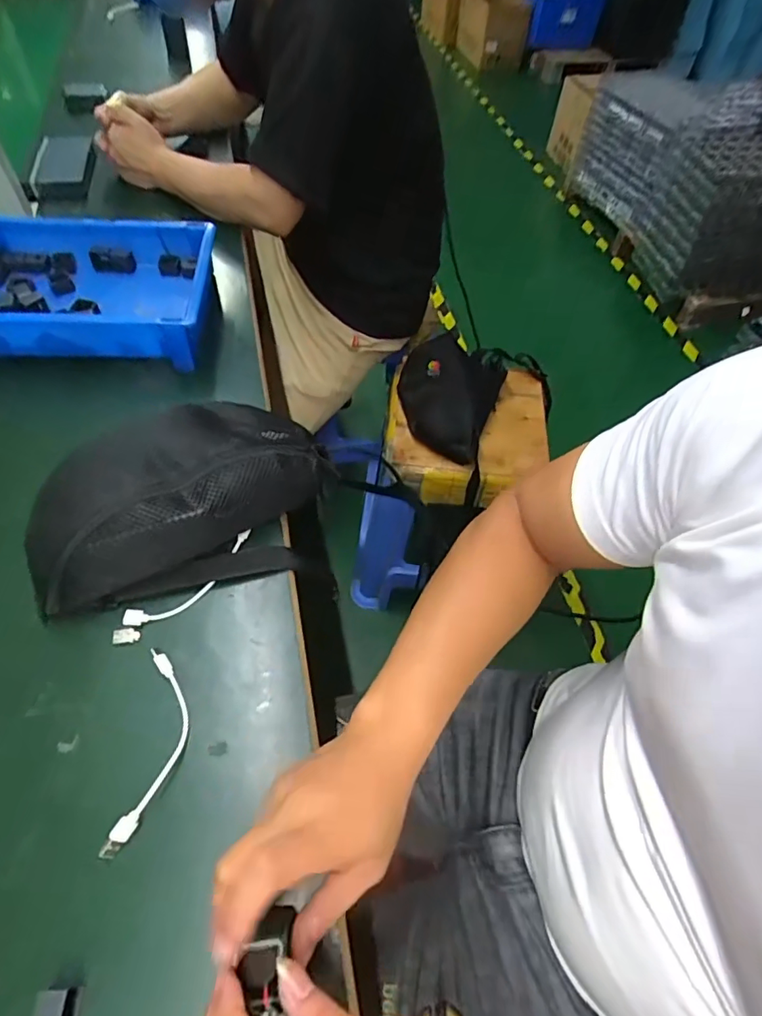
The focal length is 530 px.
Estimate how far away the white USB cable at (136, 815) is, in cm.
39.3
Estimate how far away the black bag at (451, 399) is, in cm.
94.7
